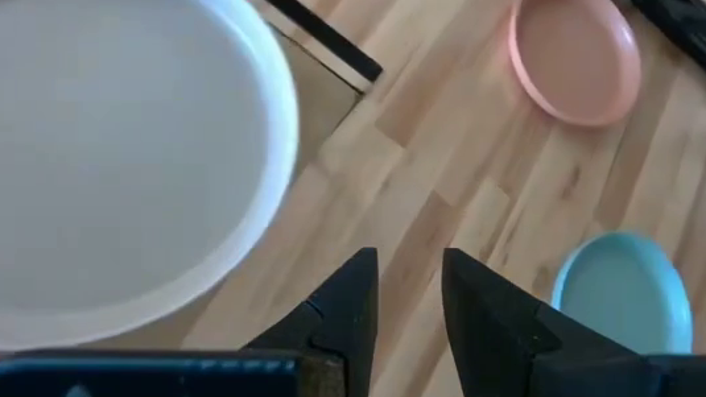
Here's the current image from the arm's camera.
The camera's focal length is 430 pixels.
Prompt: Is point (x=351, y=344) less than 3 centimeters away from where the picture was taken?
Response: No.

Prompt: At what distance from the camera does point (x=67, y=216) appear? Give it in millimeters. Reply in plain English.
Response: The estimated depth of point (x=67, y=216) from the camera is 198 millimeters.

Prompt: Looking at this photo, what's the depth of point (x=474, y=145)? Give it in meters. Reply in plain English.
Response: In camera coordinates, point (x=474, y=145) has a depth of 0.441 meters.

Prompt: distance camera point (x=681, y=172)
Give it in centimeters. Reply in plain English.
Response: Relative to the camera, point (x=681, y=172) sits at a depth of 52.7 centimeters.

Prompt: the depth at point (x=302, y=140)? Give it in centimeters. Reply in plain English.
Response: Along the camera's viewing axis, point (x=302, y=140) is 23.7 centimeters out.

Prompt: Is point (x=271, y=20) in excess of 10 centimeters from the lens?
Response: Yes.

